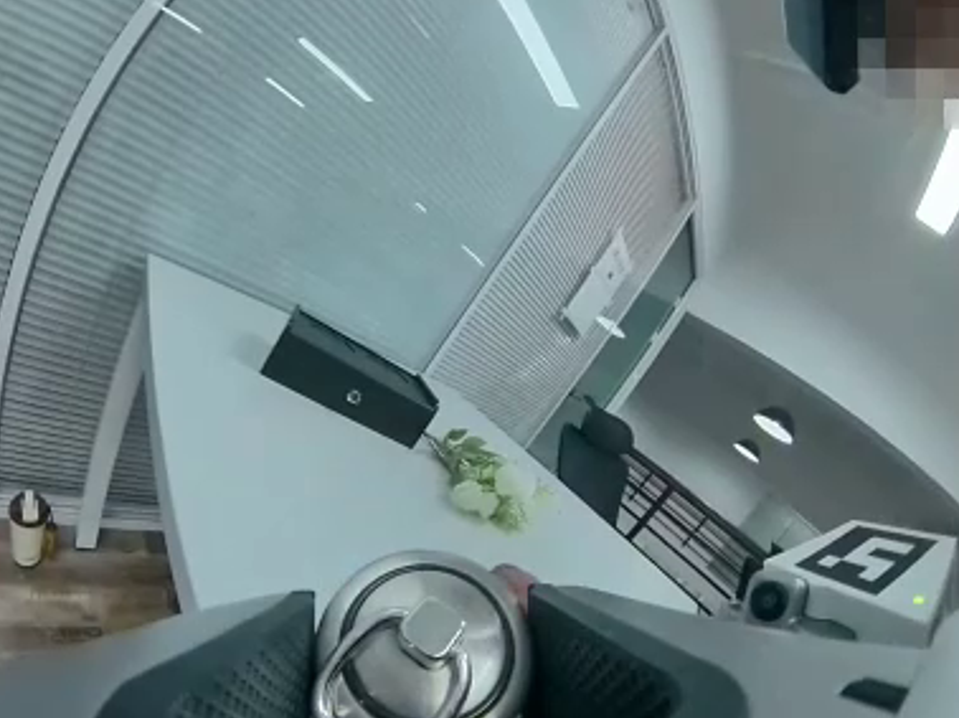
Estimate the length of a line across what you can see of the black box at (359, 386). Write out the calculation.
Physical size ≈ 23.9 cm
Opposite edges: (277, 340), (427, 425)
Size in the image = √((427 - 277)² + (425 - 340)²) = 172 px
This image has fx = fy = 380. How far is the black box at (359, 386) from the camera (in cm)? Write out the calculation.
Distance = focal length · physical size / size in the image = 380 · 23.9 / 172 = 52.8 cm
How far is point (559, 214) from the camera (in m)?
1.233
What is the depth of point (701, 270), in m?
2.361
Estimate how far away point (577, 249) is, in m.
1.410
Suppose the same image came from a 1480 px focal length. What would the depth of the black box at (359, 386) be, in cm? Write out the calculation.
Distance = focal length · physical size / size in the image = 1480 · 23.9 / 172 = 205.7 cm
